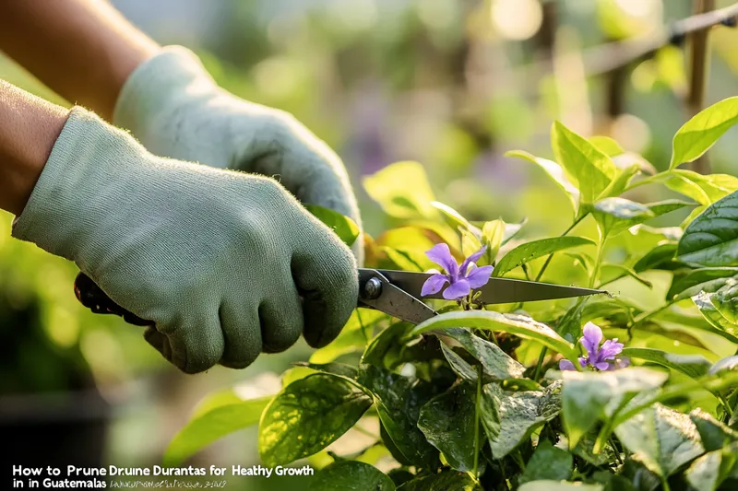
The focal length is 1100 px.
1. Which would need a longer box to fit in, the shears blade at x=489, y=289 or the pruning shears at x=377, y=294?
The pruning shears.
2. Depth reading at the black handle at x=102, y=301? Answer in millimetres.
516 mm.
